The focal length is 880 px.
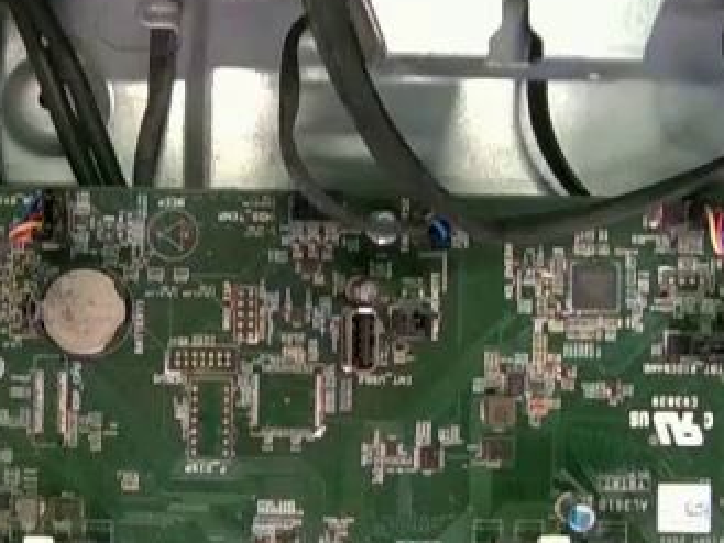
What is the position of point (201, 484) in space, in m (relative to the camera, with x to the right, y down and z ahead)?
(-0.039, 0.051, 0.205)

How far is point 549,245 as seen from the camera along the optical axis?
0.219 metres

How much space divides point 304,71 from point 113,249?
0.213ft

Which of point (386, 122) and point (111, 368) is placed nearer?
point (386, 122)

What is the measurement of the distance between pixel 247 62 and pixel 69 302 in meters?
0.077

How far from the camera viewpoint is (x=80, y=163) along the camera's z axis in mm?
214

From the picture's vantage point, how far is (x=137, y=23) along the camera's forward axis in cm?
22.6

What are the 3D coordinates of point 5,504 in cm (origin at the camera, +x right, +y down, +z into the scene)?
(-8.5, 5.6, 19.8)

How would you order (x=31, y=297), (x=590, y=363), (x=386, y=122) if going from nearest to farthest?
(x=386, y=122), (x=31, y=297), (x=590, y=363)

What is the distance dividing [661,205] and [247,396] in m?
0.107

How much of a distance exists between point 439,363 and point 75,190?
97 millimetres

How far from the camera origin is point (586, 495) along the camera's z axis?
0.712 ft

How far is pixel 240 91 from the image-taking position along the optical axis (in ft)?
0.738

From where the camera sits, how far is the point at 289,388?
0.209 meters

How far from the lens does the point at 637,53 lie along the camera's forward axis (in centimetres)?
13.7

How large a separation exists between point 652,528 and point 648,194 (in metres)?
0.080

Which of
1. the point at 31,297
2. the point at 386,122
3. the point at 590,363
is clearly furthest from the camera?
the point at 590,363

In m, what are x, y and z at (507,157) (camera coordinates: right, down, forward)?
(0.037, -0.029, 0.232)

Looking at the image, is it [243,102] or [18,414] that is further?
[243,102]

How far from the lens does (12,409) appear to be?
0.657ft

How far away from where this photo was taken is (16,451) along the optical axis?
0.656 feet

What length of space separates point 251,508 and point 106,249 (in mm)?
71

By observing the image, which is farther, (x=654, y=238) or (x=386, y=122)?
(x=654, y=238)
